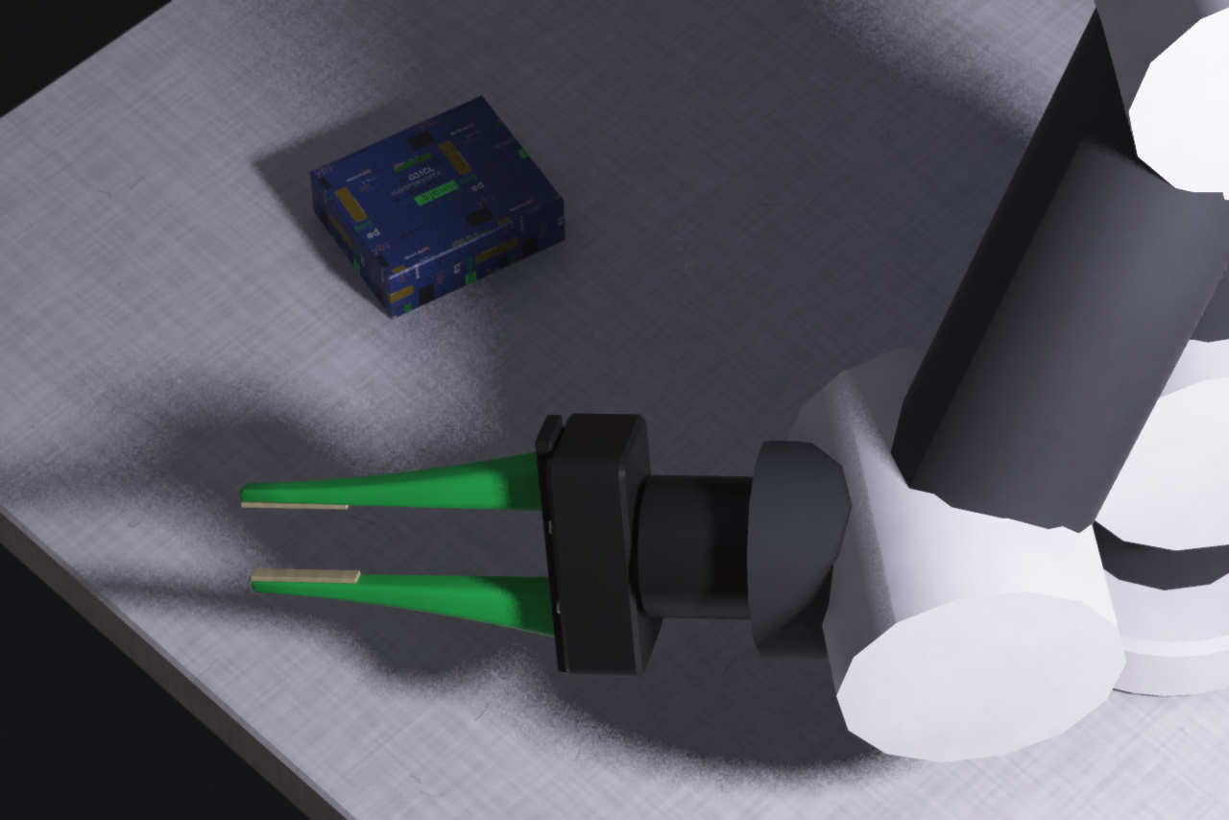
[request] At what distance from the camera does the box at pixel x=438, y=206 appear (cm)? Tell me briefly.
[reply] Depth: 183cm.
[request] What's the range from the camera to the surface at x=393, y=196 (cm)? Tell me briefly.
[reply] It's roughly 184cm from the lens.
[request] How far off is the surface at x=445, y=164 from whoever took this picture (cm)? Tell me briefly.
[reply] Estimated at 185cm.
